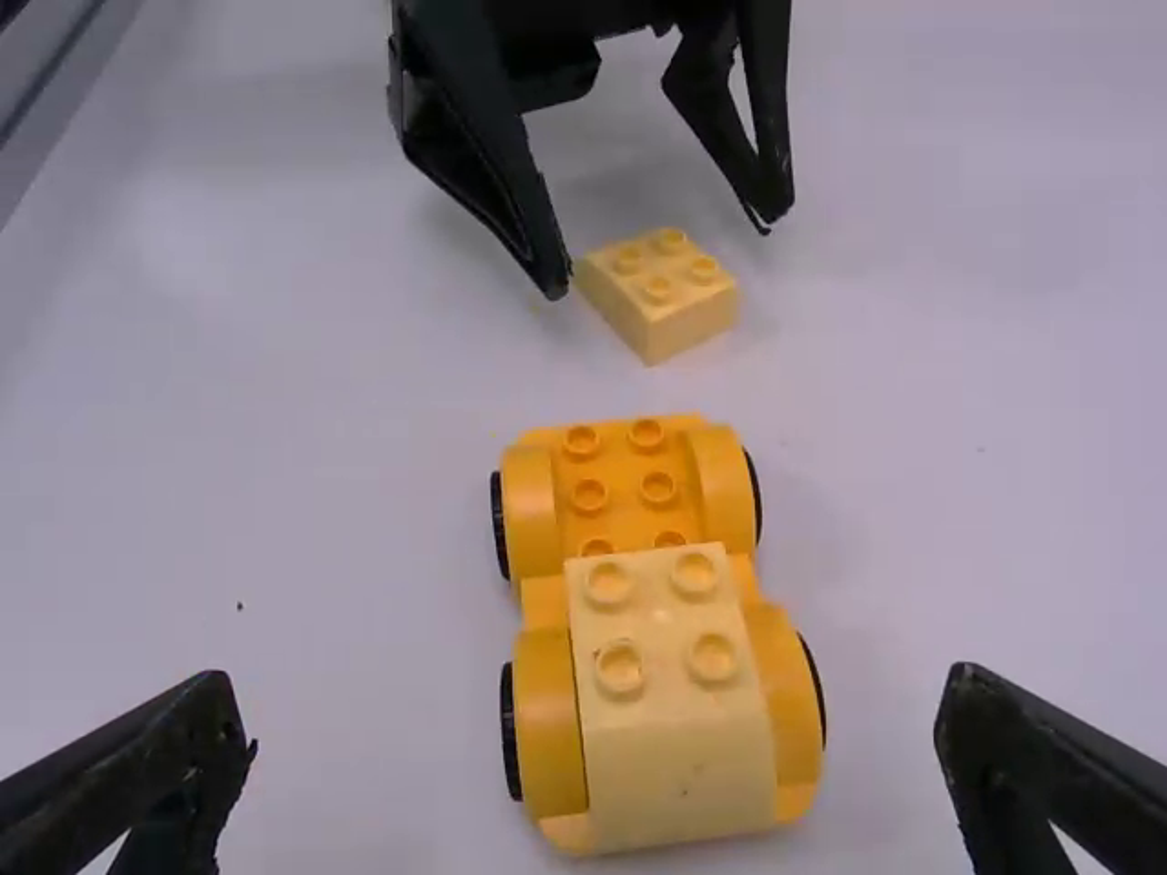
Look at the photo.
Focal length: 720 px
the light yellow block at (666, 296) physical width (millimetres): 39
